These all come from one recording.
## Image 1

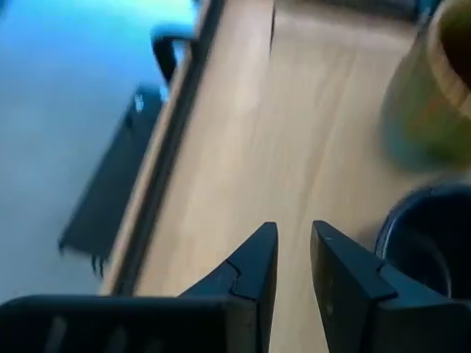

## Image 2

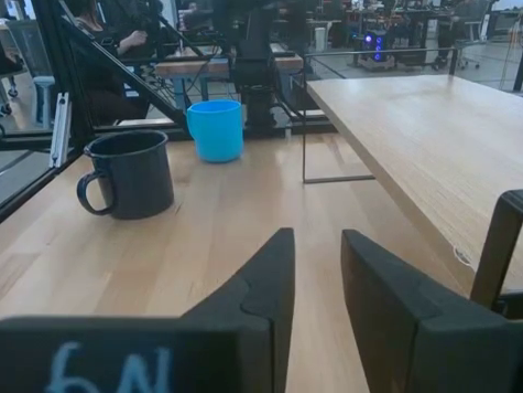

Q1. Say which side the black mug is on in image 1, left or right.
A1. right

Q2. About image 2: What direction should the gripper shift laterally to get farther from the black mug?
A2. right

